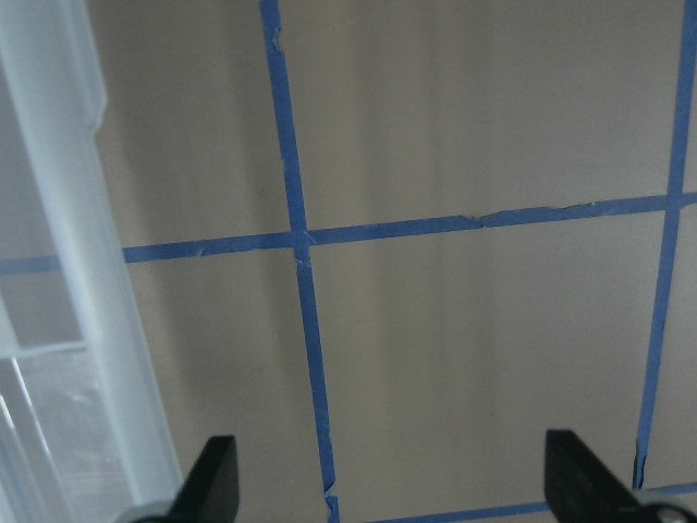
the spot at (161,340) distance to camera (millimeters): 335
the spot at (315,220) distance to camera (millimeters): 314
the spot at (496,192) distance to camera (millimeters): 314
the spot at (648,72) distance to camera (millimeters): 296
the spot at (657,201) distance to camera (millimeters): 323
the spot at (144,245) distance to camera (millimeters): 313
